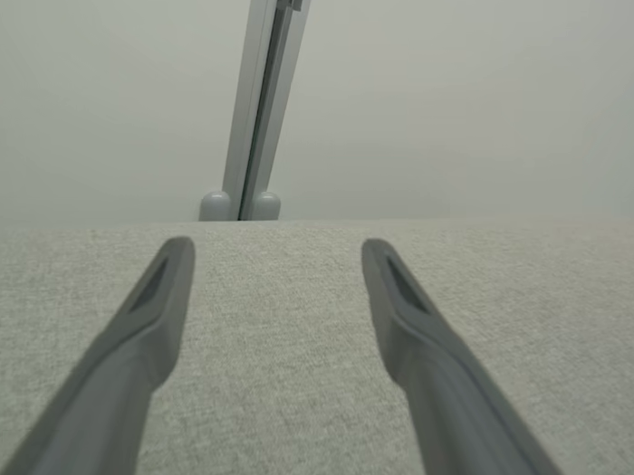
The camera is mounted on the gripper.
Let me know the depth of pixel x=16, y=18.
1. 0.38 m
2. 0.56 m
1
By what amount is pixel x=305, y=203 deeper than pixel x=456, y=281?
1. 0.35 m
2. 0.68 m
1
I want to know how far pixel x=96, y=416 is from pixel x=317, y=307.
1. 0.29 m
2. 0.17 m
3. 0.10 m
2
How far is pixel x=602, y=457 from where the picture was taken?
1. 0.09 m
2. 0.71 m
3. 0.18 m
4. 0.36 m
3
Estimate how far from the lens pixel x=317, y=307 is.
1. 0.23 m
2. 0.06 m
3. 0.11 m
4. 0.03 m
1
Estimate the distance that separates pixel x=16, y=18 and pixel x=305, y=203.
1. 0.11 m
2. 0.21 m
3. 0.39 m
3
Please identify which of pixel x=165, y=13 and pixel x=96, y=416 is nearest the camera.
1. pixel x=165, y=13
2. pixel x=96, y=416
2
